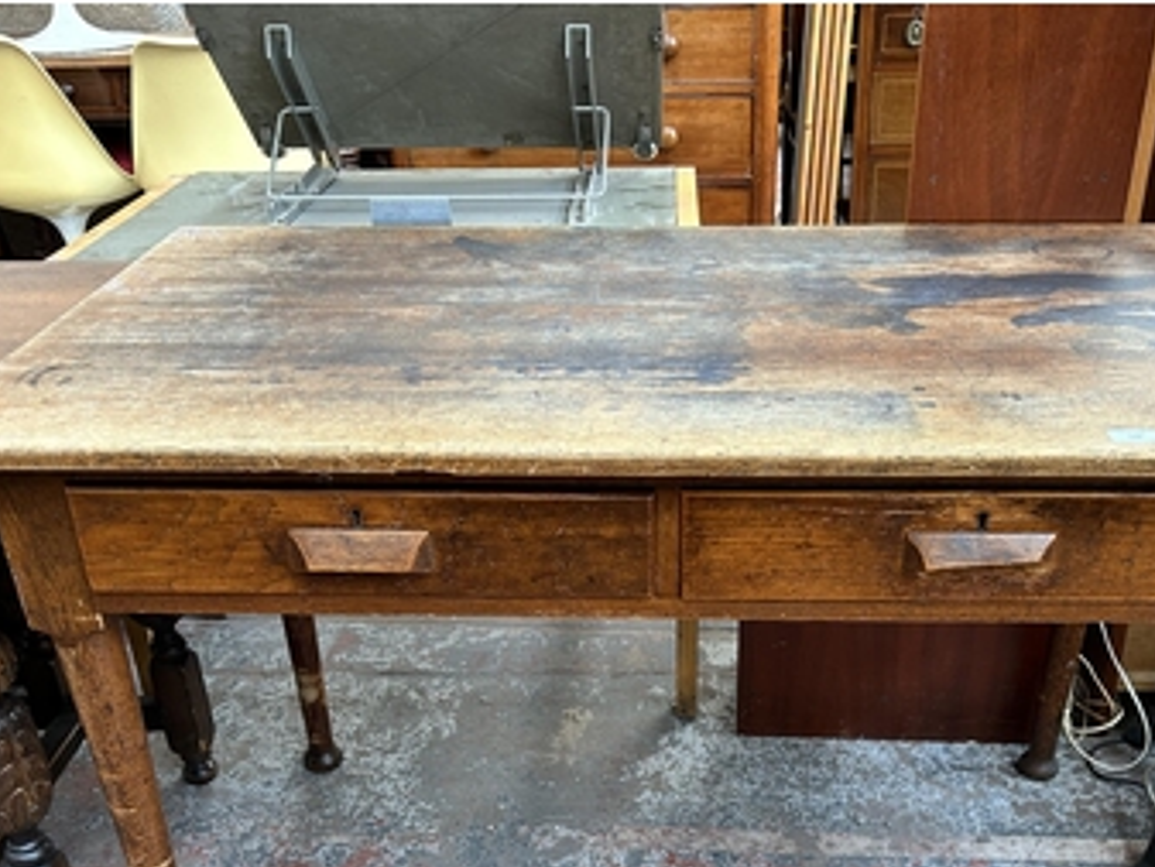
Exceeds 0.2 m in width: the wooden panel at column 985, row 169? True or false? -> true
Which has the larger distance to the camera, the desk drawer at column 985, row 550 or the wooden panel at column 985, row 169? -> wooden panel
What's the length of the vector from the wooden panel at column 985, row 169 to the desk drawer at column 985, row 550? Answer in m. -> 0.66
